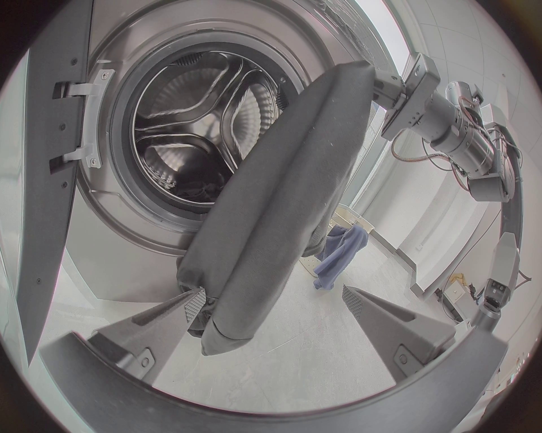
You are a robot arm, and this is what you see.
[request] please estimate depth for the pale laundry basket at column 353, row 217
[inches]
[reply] About 35.1 inches
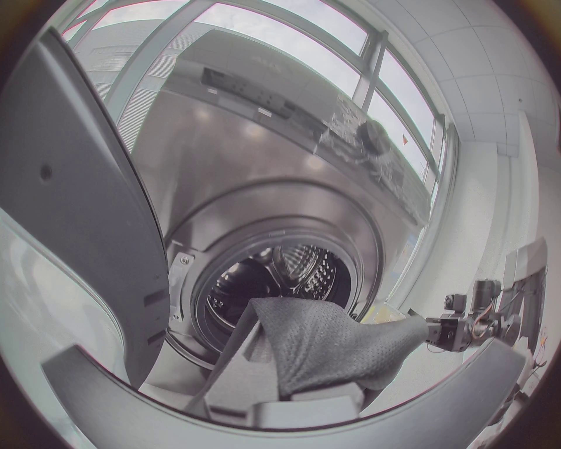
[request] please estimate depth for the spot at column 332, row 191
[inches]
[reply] About 8.2 inches
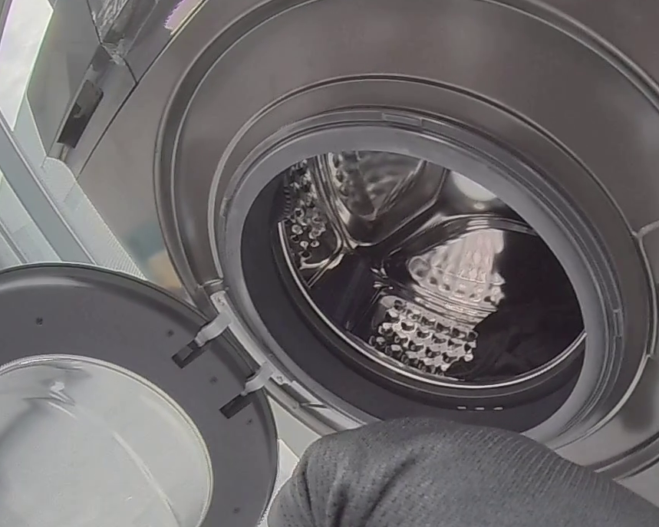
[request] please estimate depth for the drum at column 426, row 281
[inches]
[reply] About 24.9 inches
